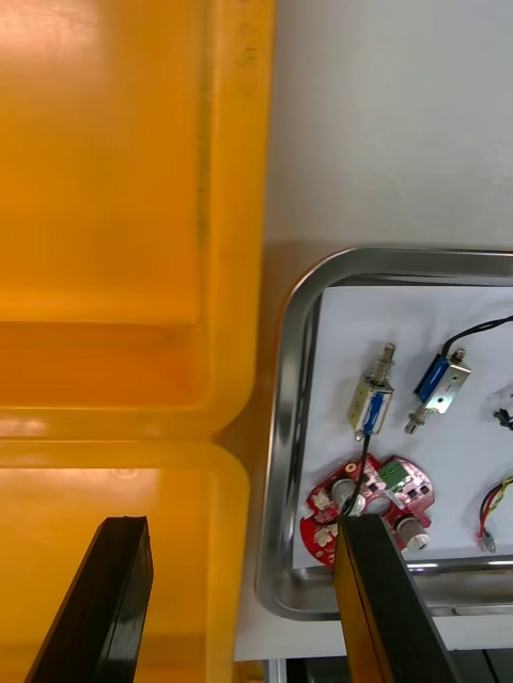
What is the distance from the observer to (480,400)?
24.8 centimetres

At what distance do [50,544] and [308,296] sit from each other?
0.777 feet

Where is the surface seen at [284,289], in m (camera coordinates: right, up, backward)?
(0.019, 0.021, -0.212)

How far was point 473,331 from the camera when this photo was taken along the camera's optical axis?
227mm

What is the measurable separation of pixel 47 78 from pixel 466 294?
0.218 metres

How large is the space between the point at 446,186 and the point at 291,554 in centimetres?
24.6

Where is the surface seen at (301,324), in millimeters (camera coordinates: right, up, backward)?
(25, 3, -190)

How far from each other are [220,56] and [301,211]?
9.3cm

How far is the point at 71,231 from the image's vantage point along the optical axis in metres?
0.191

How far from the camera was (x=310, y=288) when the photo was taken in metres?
0.181

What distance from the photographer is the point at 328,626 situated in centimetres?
33.3

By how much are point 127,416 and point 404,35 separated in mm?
189

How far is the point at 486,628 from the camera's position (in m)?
0.352

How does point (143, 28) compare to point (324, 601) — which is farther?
point (324, 601)

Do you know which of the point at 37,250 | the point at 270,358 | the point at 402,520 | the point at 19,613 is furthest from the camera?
the point at 19,613

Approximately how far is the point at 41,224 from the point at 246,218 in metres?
0.111

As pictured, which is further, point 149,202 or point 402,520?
point 402,520

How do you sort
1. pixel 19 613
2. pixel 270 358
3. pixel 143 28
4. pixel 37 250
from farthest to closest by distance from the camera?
pixel 19 613 → pixel 270 358 → pixel 37 250 → pixel 143 28

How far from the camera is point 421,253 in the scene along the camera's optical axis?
0.177 m

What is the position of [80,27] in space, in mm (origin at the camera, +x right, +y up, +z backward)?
(-64, 117, -160)

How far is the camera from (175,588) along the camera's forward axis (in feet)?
0.984

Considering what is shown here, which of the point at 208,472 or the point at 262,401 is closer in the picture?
the point at 208,472

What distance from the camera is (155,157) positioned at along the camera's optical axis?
0.594ft
